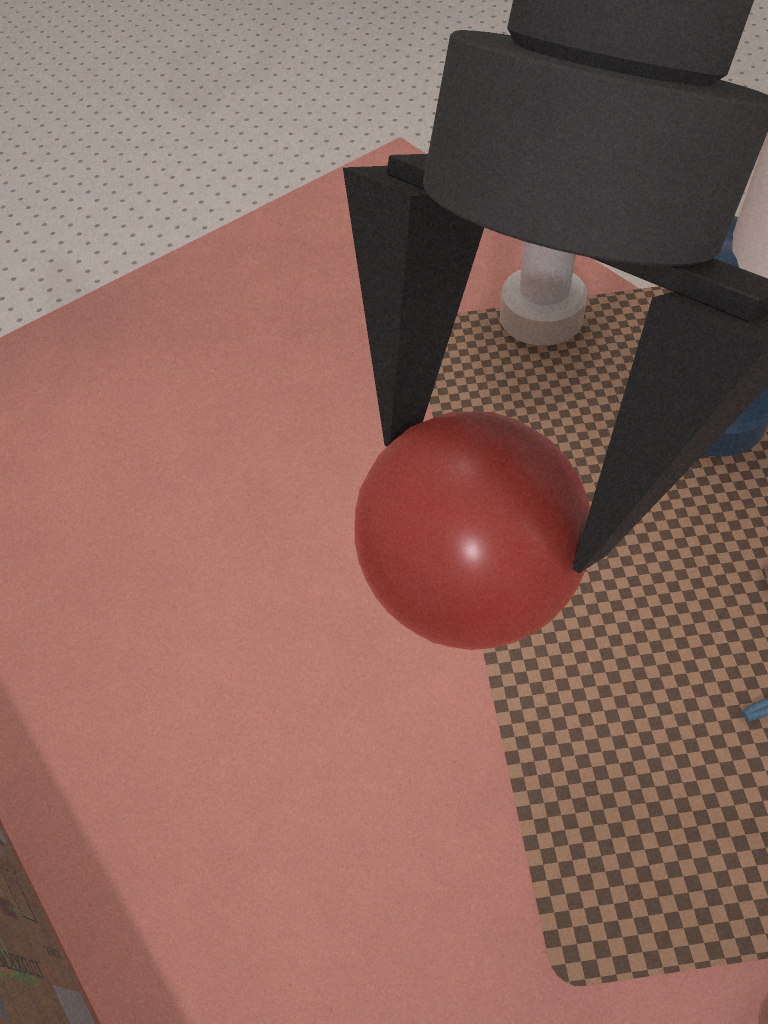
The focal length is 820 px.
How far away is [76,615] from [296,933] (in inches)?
10.48

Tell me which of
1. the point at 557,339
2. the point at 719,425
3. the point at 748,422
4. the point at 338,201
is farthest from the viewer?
the point at 338,201

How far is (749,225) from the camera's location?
49.9cm

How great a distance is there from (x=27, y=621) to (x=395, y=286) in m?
0.440

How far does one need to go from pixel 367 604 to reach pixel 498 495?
34.0 centimetres

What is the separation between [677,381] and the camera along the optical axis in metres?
0.200

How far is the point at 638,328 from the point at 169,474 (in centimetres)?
41.7

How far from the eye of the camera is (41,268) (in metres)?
1.849

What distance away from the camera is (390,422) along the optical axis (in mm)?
289

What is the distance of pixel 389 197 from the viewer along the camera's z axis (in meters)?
0.244

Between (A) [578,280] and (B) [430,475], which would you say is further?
(A) [578,280]

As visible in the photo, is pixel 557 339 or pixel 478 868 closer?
pixel 478 868

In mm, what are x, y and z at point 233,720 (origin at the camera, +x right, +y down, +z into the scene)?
(-97, 135, 532)

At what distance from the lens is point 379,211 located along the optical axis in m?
0.250

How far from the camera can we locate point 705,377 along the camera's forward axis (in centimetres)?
19.5

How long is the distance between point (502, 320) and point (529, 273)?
0.184 feet

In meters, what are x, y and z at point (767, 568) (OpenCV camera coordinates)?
(0.263, 0.039, 0.564)

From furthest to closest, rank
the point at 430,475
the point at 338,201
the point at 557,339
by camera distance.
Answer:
the point at 338,201, the point at 557,339, the point at 430,475

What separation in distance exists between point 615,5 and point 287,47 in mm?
2537

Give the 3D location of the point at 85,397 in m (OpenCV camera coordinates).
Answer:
(-0.257, -0.099, 0.709)

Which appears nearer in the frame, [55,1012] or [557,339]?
[55,1012]

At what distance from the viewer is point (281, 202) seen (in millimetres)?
855

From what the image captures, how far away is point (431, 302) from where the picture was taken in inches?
10.64
